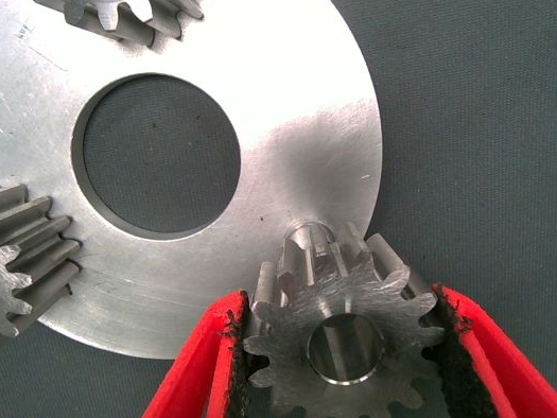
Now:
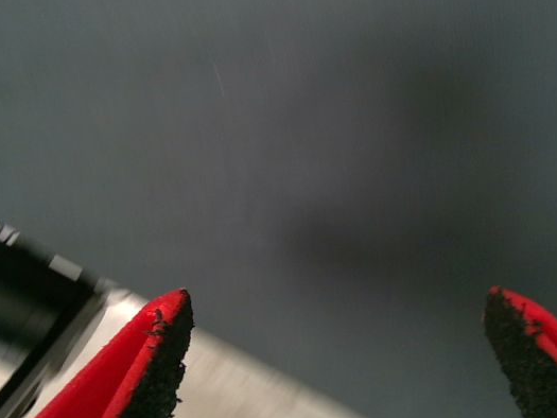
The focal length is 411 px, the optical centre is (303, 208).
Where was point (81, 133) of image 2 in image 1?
out of view
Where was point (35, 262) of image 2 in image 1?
out of view
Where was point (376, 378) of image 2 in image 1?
out of view
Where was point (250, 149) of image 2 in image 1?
out of view
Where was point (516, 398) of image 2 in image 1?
on the gripper
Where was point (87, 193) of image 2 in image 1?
out of view
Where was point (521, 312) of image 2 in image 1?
on the gripper
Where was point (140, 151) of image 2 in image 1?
out of view
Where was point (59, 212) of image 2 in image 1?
out of view
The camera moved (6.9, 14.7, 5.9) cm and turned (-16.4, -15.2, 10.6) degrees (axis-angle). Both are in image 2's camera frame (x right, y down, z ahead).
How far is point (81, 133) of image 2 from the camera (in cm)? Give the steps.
Match in image 1: out of view, so can't triangulate
Depth ~ 16.5 cm
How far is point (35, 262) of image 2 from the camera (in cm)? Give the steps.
Match in image 1: out of view, so can't triangulate
Depth ~ 49.2 cm
